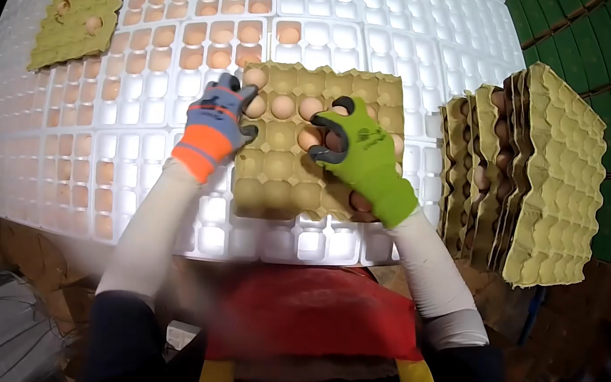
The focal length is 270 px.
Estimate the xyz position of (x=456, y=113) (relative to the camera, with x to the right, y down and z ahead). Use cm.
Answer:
(29.5, -13.9, 45.1)

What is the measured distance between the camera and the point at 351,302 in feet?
0.96

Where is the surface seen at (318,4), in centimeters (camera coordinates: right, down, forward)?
(4.3, -38.9, 48.2)

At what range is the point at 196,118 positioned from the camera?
1.120ft

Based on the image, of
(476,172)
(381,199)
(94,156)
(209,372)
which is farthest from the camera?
(94,156)

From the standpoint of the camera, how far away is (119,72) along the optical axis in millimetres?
437

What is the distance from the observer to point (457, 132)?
449mm

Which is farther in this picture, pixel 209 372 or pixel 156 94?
pixel 156 94

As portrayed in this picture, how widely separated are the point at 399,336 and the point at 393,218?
0.14 meters

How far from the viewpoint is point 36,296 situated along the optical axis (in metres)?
1.13

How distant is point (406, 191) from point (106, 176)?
545mm

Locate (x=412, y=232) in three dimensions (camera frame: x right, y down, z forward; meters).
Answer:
(0.133, 0.051, 0.315)

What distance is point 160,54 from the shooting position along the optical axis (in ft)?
1.47

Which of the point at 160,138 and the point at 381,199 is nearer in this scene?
the point at 381,199

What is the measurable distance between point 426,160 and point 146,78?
0.63 m

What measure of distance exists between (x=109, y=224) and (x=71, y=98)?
310mm

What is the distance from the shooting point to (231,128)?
35.2 cm

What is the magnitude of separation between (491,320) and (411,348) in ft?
5.81

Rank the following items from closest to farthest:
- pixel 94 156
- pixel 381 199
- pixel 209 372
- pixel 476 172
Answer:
pixel 209 372 < pixel 381 199 < pixel 476 172 < pixel 94 156

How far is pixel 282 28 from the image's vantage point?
507 mm

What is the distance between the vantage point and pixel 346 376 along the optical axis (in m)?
0.18

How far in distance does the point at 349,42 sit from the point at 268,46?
16.4 cm

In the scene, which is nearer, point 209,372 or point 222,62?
point 209,372
